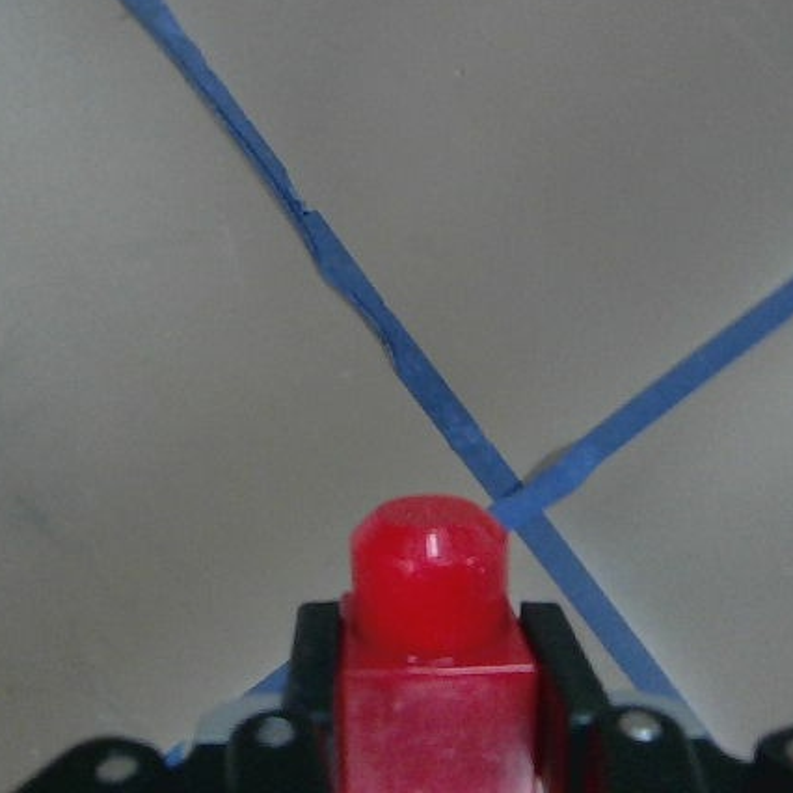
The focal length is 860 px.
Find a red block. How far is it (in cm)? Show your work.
Pixel: (434, 708)
Endpoints: (343, 644), (525, 644)
Span in pixels = 525 - 343 = 182 px
Real span: about 3.0 cm
Depth = focal length * real span / span in pixels = 860 * 3.0 / 182 = 14.2 cm
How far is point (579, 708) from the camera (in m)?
0.121
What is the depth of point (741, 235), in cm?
24.7
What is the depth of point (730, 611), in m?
0.265
